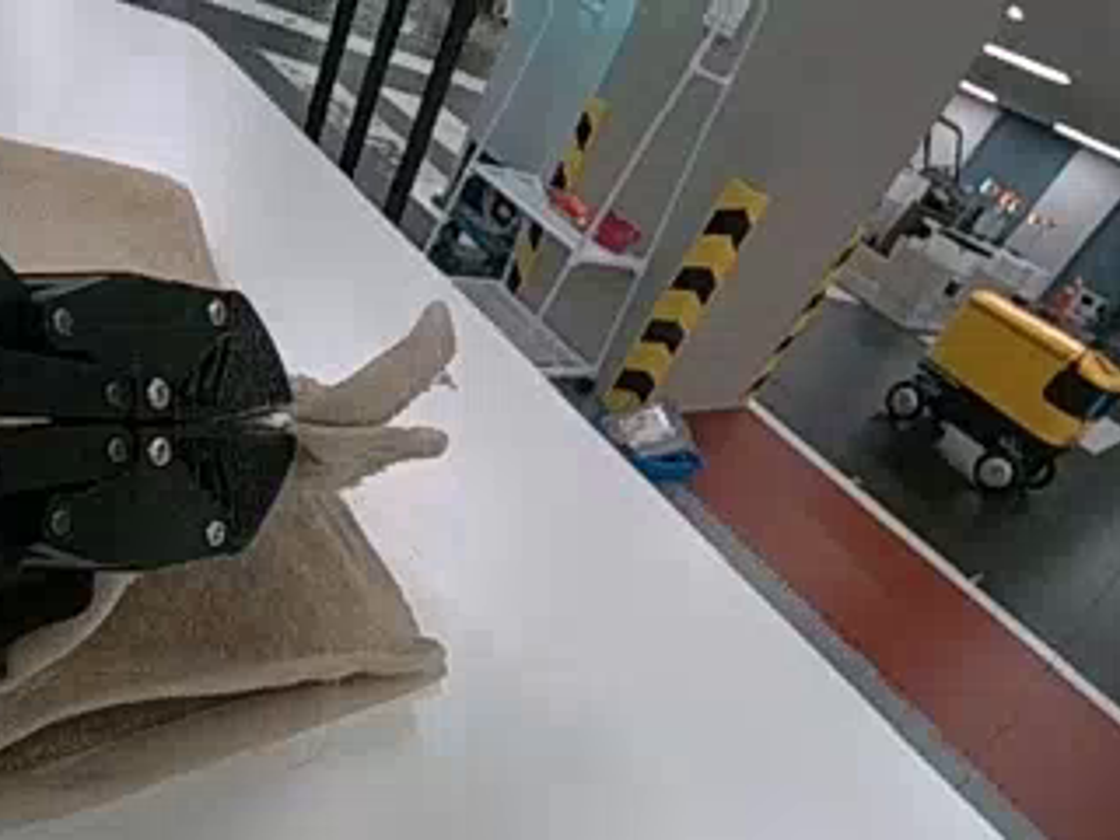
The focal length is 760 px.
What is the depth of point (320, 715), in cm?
25.3
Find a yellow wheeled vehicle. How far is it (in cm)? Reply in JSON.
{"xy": [1013, 383], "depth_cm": 344.6}
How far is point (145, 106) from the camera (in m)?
0.644
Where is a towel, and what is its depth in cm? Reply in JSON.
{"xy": [218, 656], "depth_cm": 23.5}
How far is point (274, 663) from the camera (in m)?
0.243
